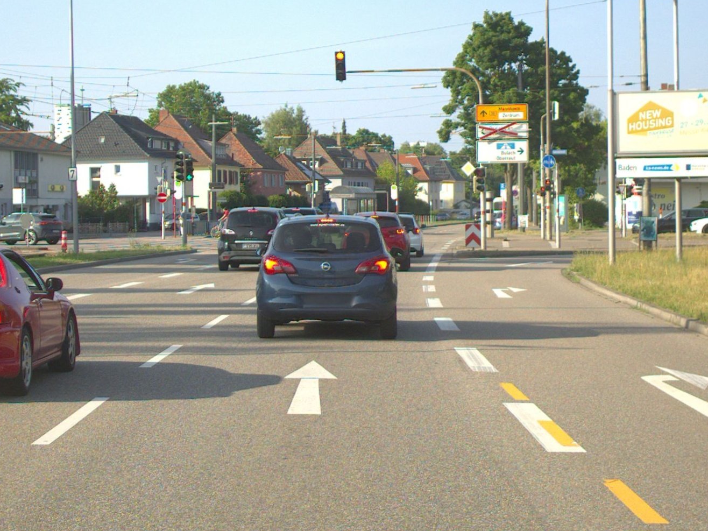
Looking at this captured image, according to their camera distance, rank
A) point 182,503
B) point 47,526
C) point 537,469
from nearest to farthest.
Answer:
point 47,526 < point 182,503 < point 537,469

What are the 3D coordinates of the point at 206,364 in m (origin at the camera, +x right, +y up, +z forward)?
(-1.44, -0.97, 18.06)

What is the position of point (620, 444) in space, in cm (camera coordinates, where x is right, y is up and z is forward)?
(176, -118, 1230)

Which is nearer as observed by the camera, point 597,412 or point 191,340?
point 597,412

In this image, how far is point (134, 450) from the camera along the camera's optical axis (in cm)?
1167

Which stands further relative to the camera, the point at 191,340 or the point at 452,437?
the point at 191,340

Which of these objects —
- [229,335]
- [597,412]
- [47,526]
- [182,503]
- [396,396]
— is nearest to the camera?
[47,526]

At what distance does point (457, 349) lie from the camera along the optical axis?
66.0ft

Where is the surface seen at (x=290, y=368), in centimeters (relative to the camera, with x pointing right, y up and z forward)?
(-61, -98, 1766)

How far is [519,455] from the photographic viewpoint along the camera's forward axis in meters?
11.7

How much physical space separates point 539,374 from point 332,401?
11.0ft

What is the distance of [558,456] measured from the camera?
11624 millimetres

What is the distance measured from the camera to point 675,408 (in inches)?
575

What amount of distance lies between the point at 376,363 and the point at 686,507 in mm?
8896

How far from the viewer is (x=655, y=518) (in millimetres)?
9304

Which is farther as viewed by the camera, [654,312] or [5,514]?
[654,312]

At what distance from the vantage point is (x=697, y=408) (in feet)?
48.5

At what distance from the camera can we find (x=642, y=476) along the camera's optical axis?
10758 millimetres

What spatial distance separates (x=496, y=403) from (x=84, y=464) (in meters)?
4.60

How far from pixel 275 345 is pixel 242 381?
4244mm

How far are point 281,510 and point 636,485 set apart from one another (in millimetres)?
2253

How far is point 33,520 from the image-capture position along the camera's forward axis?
8.94 meters

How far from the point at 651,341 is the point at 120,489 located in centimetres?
1302
